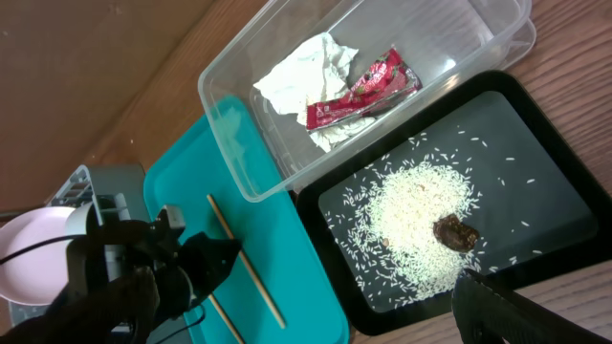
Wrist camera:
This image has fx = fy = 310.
What's the depth of the spot at [147, 324] in this frame (centimeters)?
Answer: roughly 9.0cm
Tell me which of the spot at [234, 106] and the spot at [472, 86] sits nearer to the lens.
Answer: the spot at [472, 86]
Quick one: depth of the spot at [534, 188] (centimeters)?
Answer: roughly 29.5cm
